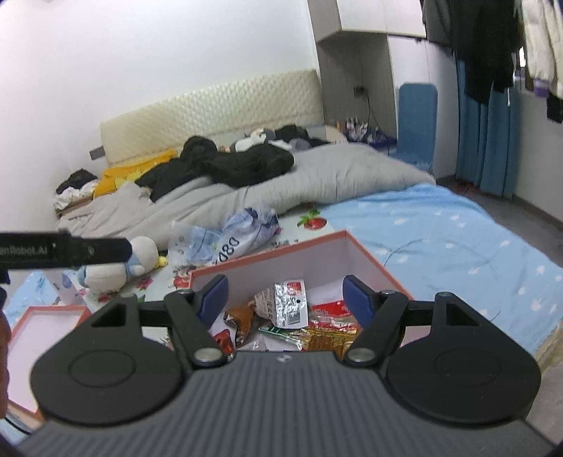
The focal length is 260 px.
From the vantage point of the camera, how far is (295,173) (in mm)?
940

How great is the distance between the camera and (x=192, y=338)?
6.2cm

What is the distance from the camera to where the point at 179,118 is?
181.9 cm

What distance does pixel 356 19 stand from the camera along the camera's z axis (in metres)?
1.336

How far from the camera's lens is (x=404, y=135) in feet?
5.609

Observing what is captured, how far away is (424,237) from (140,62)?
7.448ft

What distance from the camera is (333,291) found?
51.1 centimetres

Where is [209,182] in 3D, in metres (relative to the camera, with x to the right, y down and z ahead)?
(-0.307, -0.137, 1.014)

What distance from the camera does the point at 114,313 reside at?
7.0 cm

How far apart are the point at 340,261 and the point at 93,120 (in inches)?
91.64

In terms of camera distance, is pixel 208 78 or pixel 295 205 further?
pixel 208 78

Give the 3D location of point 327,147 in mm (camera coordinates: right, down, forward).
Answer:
(207, -344, 1254)

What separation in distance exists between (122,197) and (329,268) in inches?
40.92

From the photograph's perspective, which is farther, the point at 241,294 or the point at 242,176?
the point at 242,176

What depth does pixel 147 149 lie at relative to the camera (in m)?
1.831

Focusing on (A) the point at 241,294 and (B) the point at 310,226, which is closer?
(A) the point at 241,294

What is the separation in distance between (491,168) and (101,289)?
8.439ft
